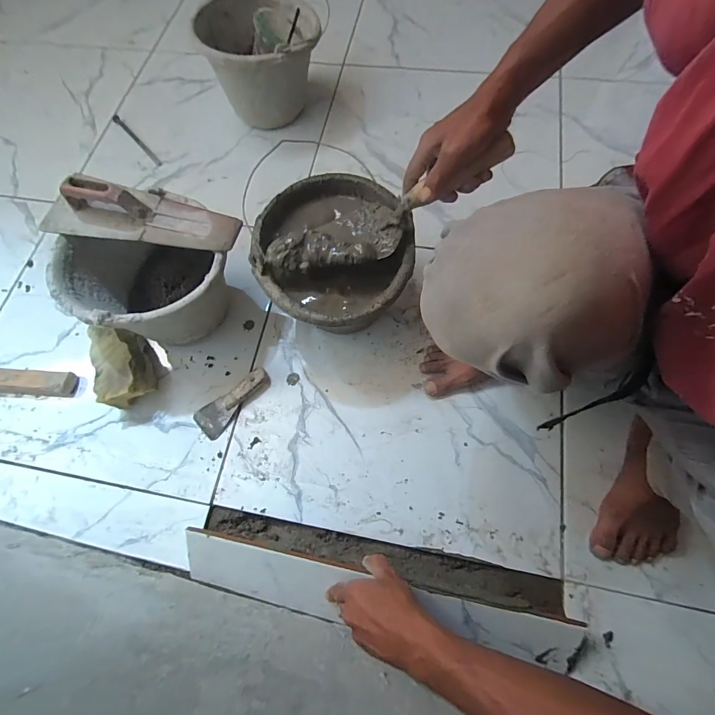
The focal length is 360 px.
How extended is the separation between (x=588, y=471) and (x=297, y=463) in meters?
0.432

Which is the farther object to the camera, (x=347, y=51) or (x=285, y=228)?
(x=347, y=51)

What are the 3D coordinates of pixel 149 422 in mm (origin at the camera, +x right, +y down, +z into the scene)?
(-338, 105, 576)

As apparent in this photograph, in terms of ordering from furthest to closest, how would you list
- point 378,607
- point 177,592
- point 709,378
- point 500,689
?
point 177,592 > point 378,607 > point 500,689 > point 709,378

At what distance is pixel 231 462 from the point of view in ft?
1.812

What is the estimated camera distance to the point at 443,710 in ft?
1.015

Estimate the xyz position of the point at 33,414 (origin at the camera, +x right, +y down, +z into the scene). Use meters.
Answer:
(-0.538, 0.095, 0.591)

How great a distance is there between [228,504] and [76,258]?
0.433 metres

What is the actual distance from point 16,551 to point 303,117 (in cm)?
91.0

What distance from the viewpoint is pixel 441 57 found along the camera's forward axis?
850 millimetres

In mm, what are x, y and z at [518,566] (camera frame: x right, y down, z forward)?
(219, 286, 485)

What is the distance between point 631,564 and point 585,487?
4.12 inches

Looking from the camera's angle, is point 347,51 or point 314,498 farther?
point 347,51

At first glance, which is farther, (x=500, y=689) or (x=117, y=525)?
(x=117, y=525)

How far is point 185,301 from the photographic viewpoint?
1.537ft

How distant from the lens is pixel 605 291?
0.621ft

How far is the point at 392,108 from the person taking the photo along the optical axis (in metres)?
0.807

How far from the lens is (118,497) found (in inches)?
21.29

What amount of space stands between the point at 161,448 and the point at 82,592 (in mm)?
225

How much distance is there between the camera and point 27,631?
0.900 feet

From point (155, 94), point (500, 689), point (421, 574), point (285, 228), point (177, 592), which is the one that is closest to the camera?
point (500, 689)

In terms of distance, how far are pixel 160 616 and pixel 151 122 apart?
3.270 feet

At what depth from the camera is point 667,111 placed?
195 millimetres
